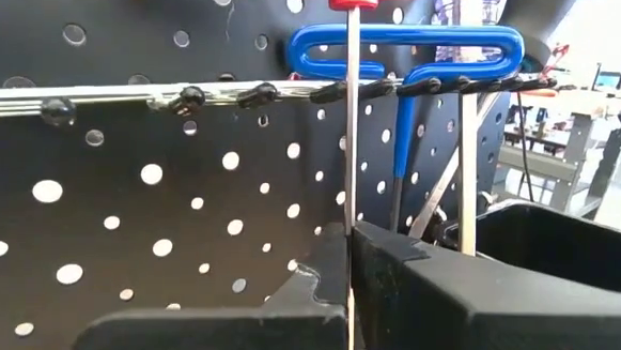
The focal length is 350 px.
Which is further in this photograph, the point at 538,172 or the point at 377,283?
the point at 538,172

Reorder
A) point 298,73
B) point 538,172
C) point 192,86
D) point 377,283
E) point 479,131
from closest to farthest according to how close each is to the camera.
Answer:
point 377,283 → point 192,86 → point 298,73 → point 479,131 → point 538,172

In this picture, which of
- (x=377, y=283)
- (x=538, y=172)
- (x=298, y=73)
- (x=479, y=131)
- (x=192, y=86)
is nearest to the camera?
(x=377, y=283)

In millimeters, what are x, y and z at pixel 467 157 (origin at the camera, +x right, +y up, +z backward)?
(66, 7, -144)

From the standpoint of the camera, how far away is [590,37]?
1462mm

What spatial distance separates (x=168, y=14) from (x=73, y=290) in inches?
3.28

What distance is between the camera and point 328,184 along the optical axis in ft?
0.492

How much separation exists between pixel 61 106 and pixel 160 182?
0.122 ft

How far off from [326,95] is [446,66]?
4.2 centimetres

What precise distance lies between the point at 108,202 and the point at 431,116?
149 mm

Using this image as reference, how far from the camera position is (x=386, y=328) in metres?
0.067

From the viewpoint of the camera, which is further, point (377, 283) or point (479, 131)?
point (479, 131)

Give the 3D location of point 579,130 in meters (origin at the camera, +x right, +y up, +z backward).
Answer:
(1.296, 0.216, -1.620)

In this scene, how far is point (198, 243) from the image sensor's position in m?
0.121

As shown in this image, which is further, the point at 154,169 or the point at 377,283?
the point at 154,169

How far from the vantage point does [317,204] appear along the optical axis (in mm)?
150

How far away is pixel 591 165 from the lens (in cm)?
184.2

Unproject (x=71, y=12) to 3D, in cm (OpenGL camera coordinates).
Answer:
(-5.6, 3.8, -8.3)

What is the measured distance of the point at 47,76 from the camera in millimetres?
84

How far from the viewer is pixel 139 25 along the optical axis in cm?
9.2

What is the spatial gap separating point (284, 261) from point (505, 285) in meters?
0.109

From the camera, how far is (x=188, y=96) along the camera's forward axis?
89mm

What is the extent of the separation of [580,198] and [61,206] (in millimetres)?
2518
